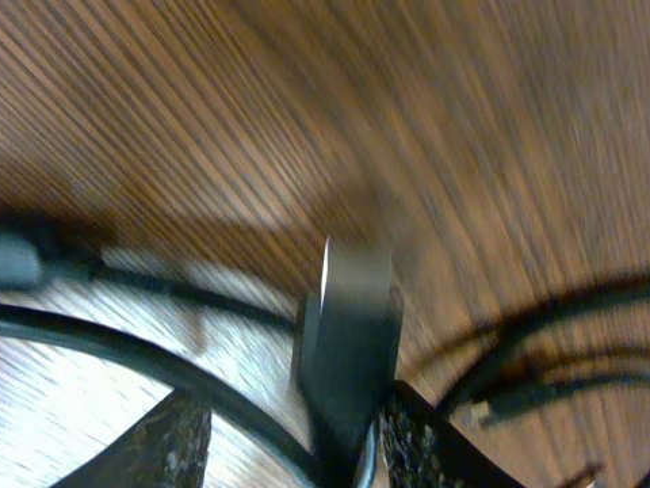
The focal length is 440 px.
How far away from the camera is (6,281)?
8.0 centimetres

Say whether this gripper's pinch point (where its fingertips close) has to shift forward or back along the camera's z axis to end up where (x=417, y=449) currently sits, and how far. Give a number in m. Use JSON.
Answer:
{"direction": "back", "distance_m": 0.022}

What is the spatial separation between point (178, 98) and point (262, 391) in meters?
0.07

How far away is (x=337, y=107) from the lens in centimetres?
8.4

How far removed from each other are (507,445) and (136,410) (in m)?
0.13

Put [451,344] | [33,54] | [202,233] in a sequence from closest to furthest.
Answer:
[33,54] → [202,233] → [451,344]

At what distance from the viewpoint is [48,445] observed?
103 millimetres

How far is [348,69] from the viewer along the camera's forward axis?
8.1cm

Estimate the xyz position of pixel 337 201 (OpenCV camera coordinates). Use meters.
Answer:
(0.003, -0.009, 0.093)

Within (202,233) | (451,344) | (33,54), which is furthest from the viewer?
(451,344)

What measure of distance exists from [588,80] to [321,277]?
0.235ft

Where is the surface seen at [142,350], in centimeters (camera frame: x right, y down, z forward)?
(-4.1, 2.4, 9.6)

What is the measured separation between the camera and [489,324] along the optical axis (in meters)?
0.12

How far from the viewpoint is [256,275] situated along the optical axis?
96mm

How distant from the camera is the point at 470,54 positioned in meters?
0.09

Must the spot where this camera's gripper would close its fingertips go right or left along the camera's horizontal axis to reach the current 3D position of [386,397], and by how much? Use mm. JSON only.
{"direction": "right", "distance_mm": 19}

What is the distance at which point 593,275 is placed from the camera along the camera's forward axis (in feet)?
0.42

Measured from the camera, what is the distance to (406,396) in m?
0.08

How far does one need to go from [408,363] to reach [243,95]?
0.08 meters

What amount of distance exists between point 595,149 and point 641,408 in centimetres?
12.4

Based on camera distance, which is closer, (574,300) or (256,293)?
(256,293)

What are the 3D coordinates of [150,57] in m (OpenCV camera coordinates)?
(-0.029, -0.031, 0.071)

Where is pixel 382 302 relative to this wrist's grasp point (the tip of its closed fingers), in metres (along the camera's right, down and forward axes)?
(0.018, -0.021, 0.003)

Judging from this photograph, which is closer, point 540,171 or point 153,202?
point 153,202

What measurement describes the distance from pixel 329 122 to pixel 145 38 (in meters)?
0.04

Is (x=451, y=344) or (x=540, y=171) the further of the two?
(x=451, y=344)

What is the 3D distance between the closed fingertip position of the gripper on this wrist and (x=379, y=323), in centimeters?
2.4
